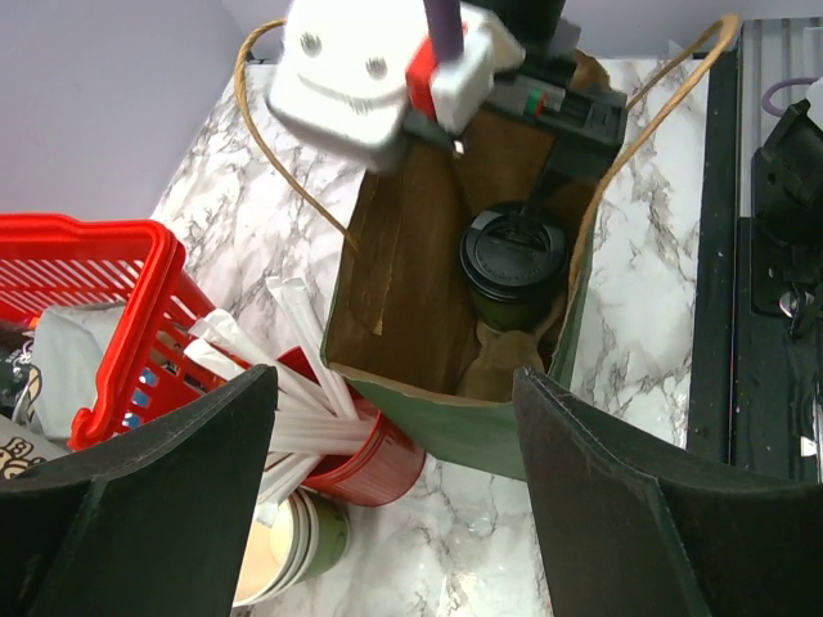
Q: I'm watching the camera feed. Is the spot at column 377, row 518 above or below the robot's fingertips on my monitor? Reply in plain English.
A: In the image, the spot at column 377, row 518 is below the robot's fingertips.
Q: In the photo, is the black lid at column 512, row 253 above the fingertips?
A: Yes.
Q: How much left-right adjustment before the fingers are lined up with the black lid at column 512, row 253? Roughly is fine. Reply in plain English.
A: 83 mm right to line up with the black lid at column 512, row 253.
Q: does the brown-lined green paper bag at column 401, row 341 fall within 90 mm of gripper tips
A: No
